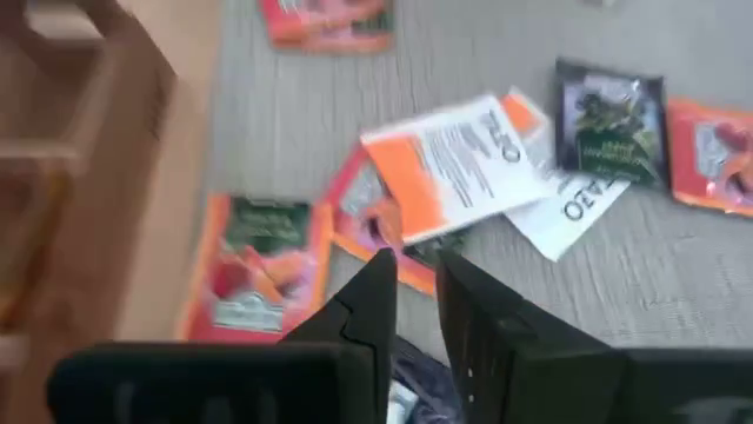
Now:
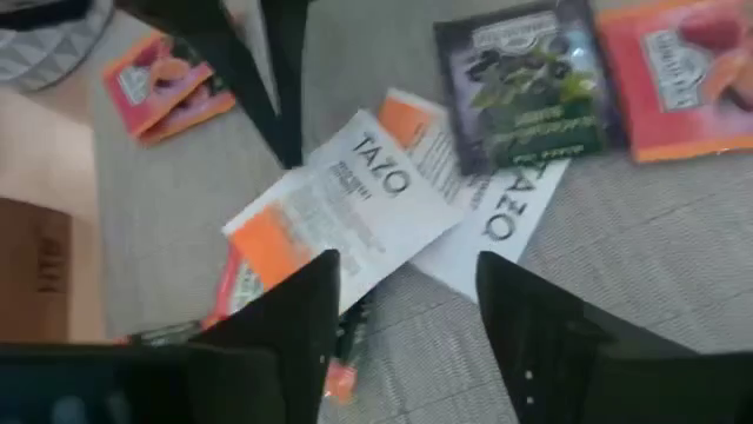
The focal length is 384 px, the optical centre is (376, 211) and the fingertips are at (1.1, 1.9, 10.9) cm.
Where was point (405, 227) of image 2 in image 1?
[510, 188]
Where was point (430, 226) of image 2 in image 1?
[527, 193]
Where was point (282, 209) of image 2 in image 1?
[419, 141]
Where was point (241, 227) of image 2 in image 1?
[379, 142]
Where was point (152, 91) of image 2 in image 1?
[304, 6]
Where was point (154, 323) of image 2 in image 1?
[255, 192]
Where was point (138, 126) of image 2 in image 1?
[280, 30]
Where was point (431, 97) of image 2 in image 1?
[542, 106]
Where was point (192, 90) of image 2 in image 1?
[342, 23]
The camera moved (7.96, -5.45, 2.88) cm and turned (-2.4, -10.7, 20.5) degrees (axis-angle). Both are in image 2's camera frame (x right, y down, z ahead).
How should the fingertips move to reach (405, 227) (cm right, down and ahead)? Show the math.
In image 1: (510, 188)
Lens distortion: small
Corrected for the turn = (510, 188) rotated by (2.4, 10.7, -20.5) degrees = (575, 106)
Shift in x = 575 - 405 = 170 px
Pixels from centre = 575 - 376 = 199 px
Depth = (focal length · move right - pixels from centre · move ahead) / shift = (384 · 7.96 - 199 · 2.88) / 170 = (3056.64 - 573.12) / 170 = 2483.52 / 170 = 14.6 cm
Right of the camera = (x - centre x) · depth / focal length = (405 - 376) · 14.6 / 384 = 1.1 cm
Down from the camera = (y - centre y) · depth / focal length = (227 - 211) · 14.6 / 384 = 0.6 cm
Offset = (right, down, depth) - fingertips = (1.1, 0.6, 14.6) - (1.1, 1.9, 10.9) = (0.0, -1.3, 3.7) cm
If I closed now, would that point be between the fingertips? no
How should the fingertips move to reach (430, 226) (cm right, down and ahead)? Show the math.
In image 1: (527, 193)
Lens distortion: small
Corrected for the turn = (527, 193) rotated by (2.4, 10.7, -20.5) degrees = (596, 104)
Shift in x = 596 - 430 = 166 px
Pixels from centre = 596 - 376 = 220 px
Depth = (focal length · move right - pixels from centre · move ahead) / shift = (384 · 7.96 - 220 · 2.88) / 166 = (3056.64 - 633.6) / 166 = 2423.04 / 166 = 14.6 cm
Right of the camera = (x - centre x) · depth / focal length = (430 - 376) · 14.6 / 384 = 2.1 cm
Down from the camera = (y - centre y) · depth / focal length = (226 - 211) · 14.6 / 384 = 0.6 cm
Offset = (right, down, depth) - fingertips = (2.1, 0.6, 14.6) - (1.1, 1.9, 10.9) = (1.0, -1.3, 3.7) cm
If I closed now, would that point be between the fingertips? no
